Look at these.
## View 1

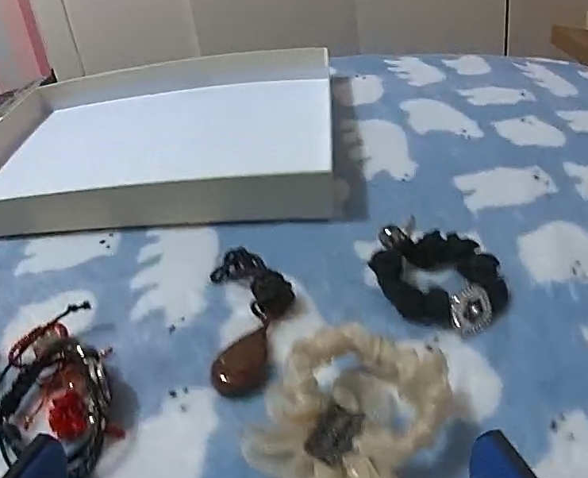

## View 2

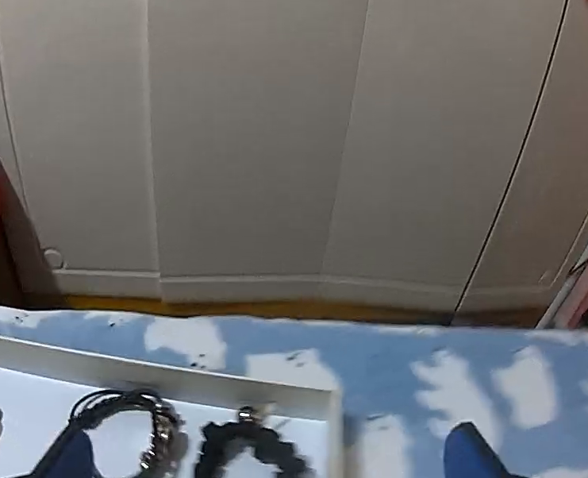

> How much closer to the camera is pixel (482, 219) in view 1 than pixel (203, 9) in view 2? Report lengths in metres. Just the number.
0.516
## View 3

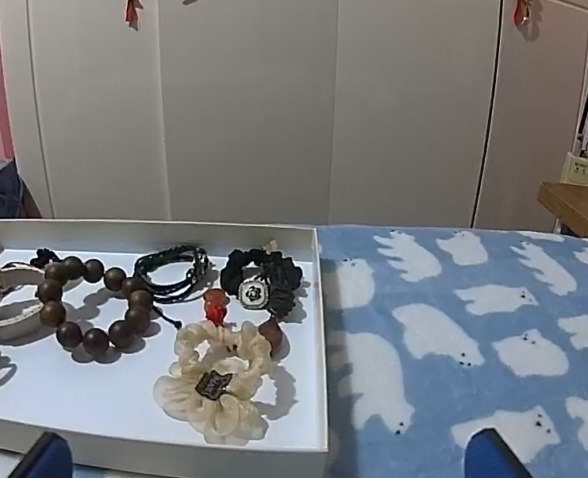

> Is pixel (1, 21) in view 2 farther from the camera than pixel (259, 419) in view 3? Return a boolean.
true
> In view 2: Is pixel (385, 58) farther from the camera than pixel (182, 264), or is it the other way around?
pixel (182, 264)
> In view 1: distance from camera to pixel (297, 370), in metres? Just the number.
0.179
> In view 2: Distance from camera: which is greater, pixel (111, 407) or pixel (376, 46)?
pixel (376, 46)
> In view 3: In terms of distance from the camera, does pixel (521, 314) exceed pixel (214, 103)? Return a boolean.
false
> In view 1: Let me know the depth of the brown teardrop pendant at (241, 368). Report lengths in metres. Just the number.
0.205
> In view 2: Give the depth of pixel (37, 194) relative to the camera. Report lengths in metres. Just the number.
1.001
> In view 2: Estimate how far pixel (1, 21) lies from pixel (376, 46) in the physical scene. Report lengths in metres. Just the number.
0.716
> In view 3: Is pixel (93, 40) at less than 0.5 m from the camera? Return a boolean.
false
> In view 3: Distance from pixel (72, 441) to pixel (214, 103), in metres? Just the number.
0.955
